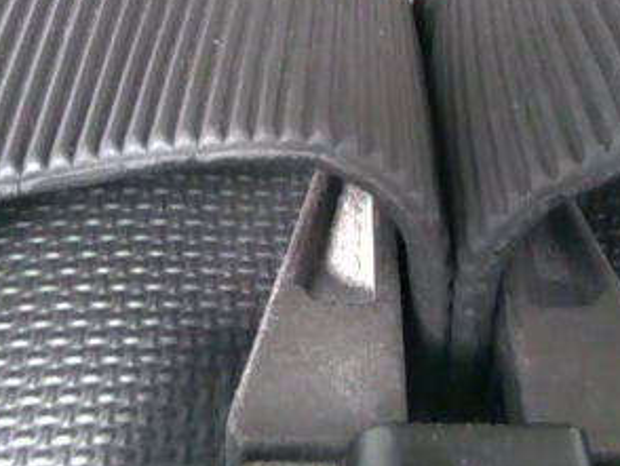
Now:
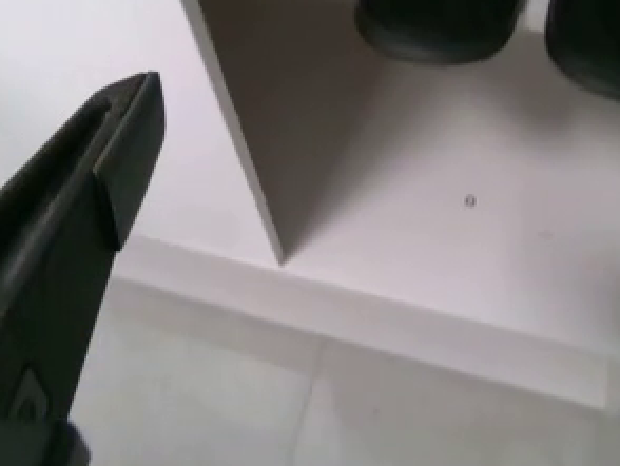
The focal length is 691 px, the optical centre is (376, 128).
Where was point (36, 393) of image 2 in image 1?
on the gripper
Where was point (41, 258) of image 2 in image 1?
on the gripper
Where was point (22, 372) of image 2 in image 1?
on the gripper
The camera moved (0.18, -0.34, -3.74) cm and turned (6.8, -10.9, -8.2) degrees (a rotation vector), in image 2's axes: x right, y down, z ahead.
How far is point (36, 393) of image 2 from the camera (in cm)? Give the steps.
Match in image 1: it moves with the camera, so can't triangulate
Estimated depth ≈ 8.0 cm
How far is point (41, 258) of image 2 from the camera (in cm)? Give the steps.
Match in image 1: it moves with the camera, so can't triangulate
Estimated depth ≈ 8.1 cm
